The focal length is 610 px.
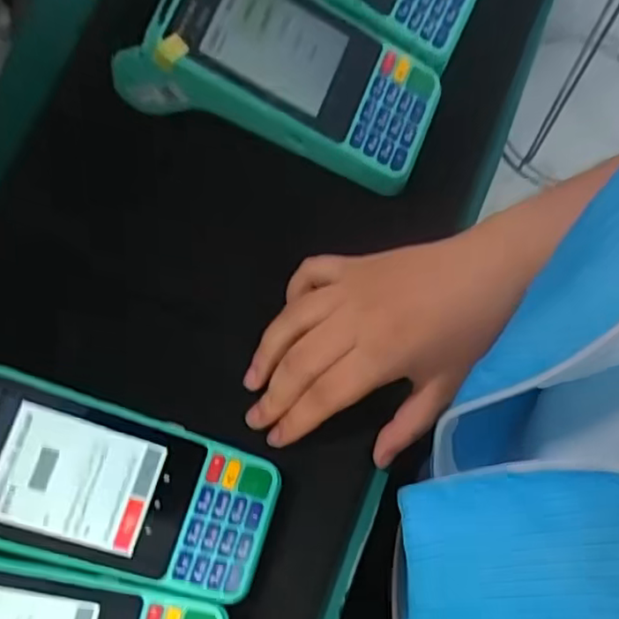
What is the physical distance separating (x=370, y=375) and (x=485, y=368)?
58 mm

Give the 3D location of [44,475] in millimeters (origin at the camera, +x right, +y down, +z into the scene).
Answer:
(-118, 76, 270)

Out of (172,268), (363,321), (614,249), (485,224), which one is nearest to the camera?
(614,249)

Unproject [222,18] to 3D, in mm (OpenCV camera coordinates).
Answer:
(-43, -140, 356)

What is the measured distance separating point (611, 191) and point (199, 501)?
0.763 ft

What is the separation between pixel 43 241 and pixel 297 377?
283 mm

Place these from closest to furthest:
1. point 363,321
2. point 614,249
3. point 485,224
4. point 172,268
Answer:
point 614,249 → point 363,321 → point 485,224 → point 172,268

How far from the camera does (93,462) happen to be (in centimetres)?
27.7

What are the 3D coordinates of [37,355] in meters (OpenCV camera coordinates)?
(-0.222, 0.044, 0.517)

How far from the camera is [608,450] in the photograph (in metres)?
0.23

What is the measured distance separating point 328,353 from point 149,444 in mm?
95

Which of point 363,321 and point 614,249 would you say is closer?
point 614,249

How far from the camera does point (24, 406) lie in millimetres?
276

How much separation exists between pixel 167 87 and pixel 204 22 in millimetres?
38

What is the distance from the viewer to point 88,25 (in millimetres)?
454

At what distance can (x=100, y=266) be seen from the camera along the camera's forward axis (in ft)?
1.71

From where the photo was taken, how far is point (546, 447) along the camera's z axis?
0.874 ft

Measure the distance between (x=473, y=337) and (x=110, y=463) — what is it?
0.594 ft

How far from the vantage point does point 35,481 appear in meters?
0.27

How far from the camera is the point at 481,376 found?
254 millimetres

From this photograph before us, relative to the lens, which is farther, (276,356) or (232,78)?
(232,78)

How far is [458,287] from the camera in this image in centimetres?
30.3
